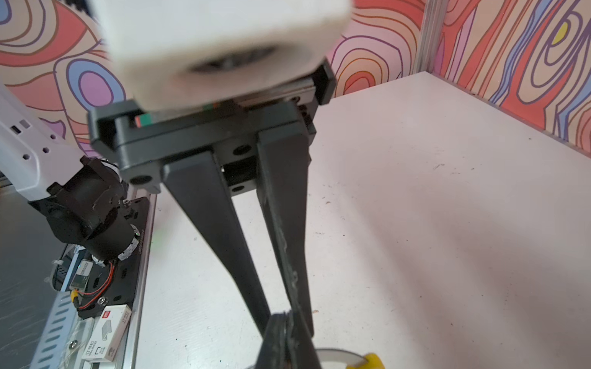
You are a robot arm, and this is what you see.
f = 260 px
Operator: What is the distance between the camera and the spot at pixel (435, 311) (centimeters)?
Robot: 29.8 cm
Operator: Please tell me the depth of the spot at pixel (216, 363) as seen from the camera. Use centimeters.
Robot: 28.3 cm
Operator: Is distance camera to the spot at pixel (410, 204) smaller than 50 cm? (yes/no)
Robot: Yes
